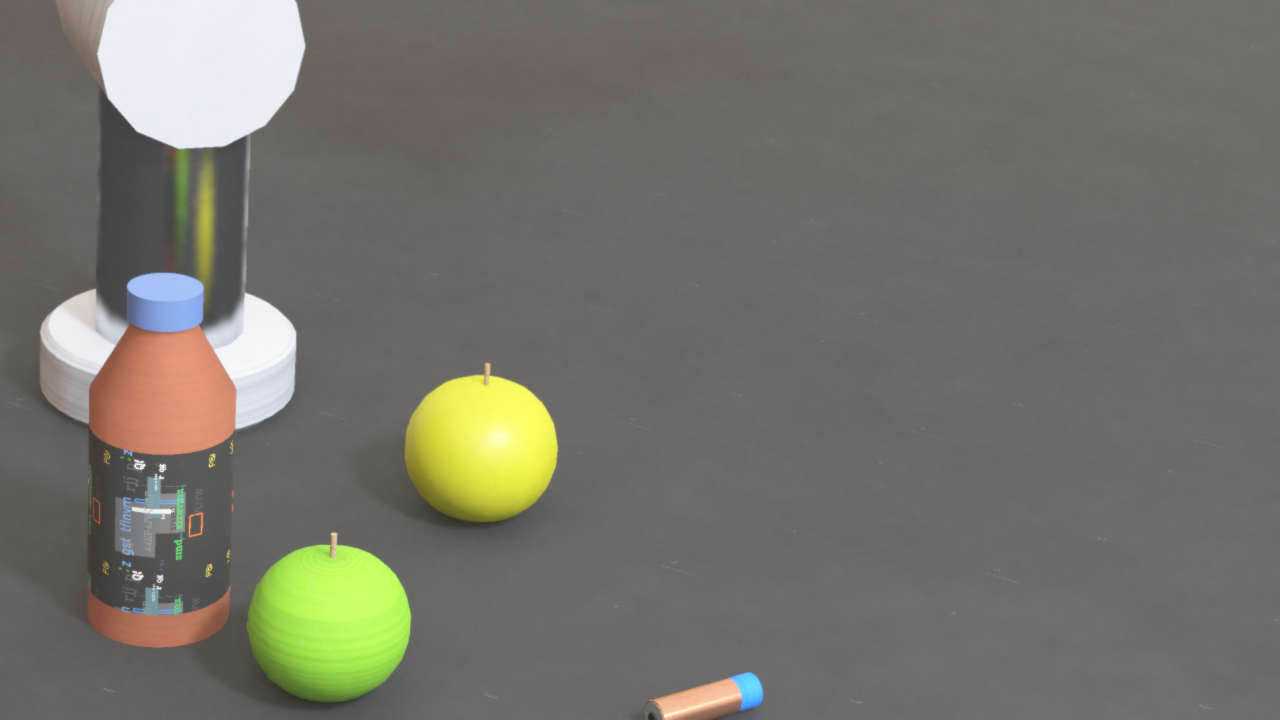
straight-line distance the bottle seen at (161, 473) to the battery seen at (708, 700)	23.7 cm
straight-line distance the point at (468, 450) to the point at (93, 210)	44.9 cm
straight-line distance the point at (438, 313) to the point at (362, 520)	25.3 cm
